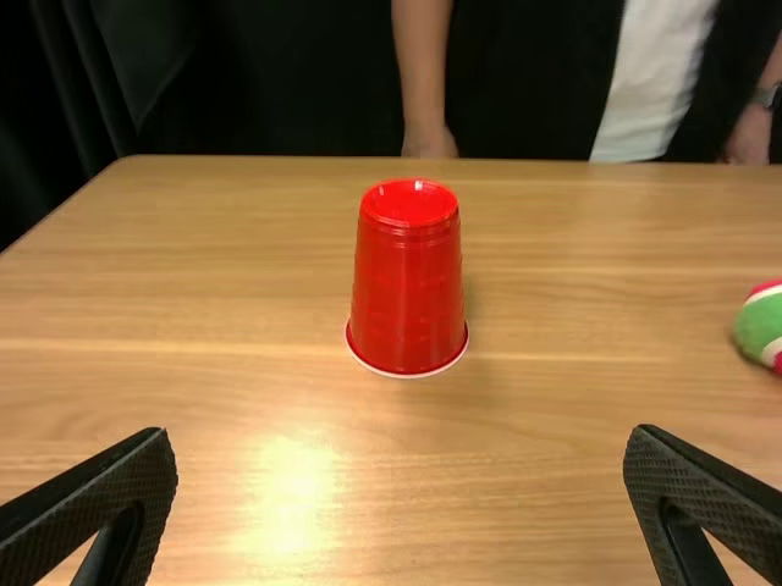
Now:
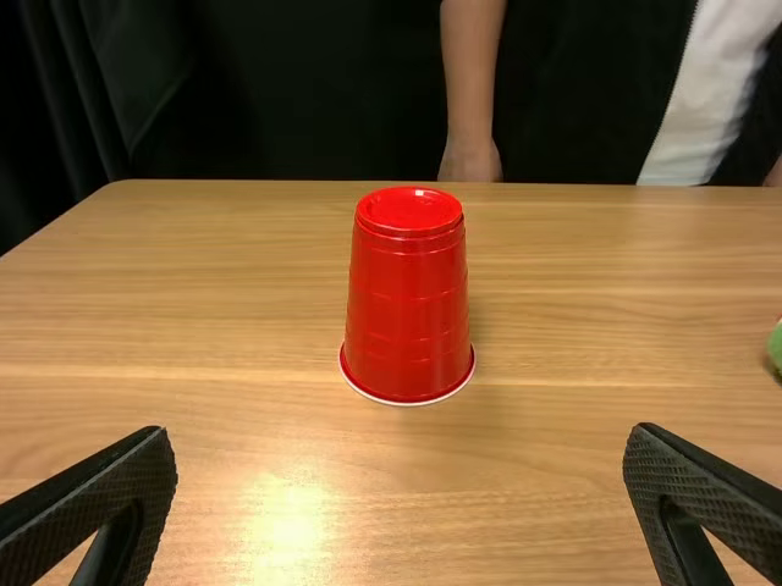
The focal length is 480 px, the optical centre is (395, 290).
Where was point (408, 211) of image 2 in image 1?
[408, 205]
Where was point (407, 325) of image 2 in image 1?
[407, 307]
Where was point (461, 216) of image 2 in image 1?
[456, 210]
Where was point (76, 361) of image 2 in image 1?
[105, 336]
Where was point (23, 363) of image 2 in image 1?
[57, 337]
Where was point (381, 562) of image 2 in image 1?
[384, 511]
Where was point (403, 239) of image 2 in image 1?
[404, 231]
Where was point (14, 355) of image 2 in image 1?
[48, 331]
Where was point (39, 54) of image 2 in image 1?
[44, 29]
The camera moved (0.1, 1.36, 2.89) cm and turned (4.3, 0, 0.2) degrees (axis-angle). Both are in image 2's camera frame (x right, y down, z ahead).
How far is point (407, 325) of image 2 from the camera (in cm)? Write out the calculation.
In image 1: (407, 307)
Lens distortion: small
With the camera's turn undone = (407, 307) rotated by (-4.3, 0, -0.2) degrees = (407, 343)
Disparity in y = 343 - 325 = 18 px
Pixels from centre = 343 - 290 = 53 px
Depth = (focal length * move down - pixels from centre * move ahead) / disparity = (480 * 1.36 - 53 * 2.89) / 18 = (652.8 - 153.17) / 18 = 499.63 / 18 = 27.8 cm
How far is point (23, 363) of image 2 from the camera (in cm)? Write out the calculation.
In image 1: (57, 337)
Lens distortion: small
With the camera's turn undone = (57, 337) rotated by (-4.3, 0, -0.2) degrees = (54, 375)
Disparity in x = 54 - 23 = 31 px
Pixels from centre = 54 - 395 = -341 px
Depth = (focal length * move right - pixels from centre * move ahead) / disparity = (480 * 0.1 - (-341) * 2.89) / 31 = (48 - (-985.49)) / 31 = 1033.49 / 31 = 33.3 cm
